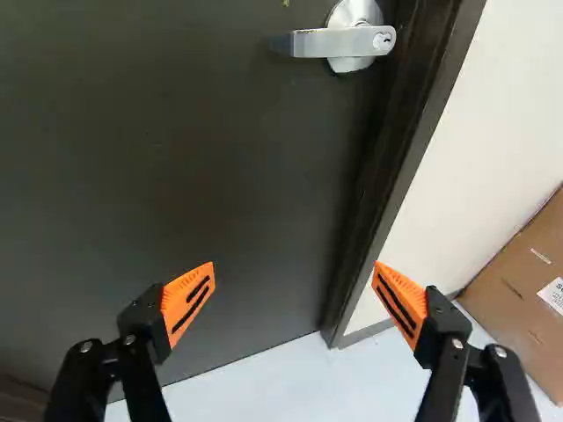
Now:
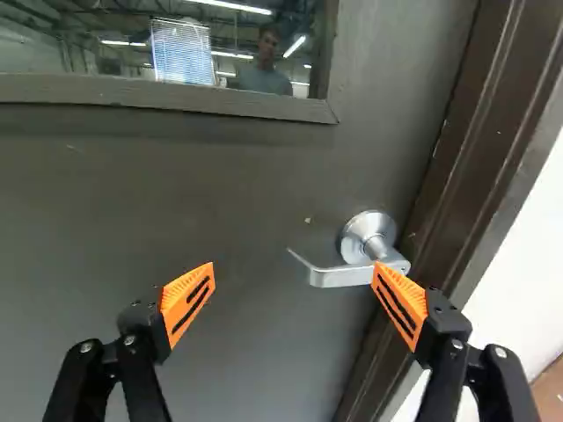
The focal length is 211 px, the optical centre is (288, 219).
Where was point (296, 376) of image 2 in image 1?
[295, 223]
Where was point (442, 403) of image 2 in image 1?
on the gripper
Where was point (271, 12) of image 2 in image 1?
out of view
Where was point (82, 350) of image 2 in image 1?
on the gripper
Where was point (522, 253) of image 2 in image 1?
[507, 38]
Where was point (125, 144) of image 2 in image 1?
out of view
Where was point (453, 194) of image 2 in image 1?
out of view
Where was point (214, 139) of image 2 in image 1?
out of view
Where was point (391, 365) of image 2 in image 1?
[379, 191]
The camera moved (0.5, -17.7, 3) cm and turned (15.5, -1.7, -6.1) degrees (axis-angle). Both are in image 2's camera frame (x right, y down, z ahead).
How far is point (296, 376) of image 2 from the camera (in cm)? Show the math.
Same point in image 1: (295, 223)
Lens distortion: small
Corrected for the turn = (295, 223) rotated by (-15.5, 1.7, 6.1) degrees = (298, 283)
Shift in y = 283 - 376 = -93 px
Pixels from centre = 283 - 219 = 64 px
Depth = (focal length * move down - pixels from centre * move ahead) / shift = (211 * (-17.7) - 64 * 3) / (-93) = (-3734.7 - 192) / (-93) = -3926.7 / (-93) = 42.2 cm
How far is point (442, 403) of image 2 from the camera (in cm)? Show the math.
Same point in image 1: it moves with the camera, so can't triangulate
Depth: about 8.0 cm
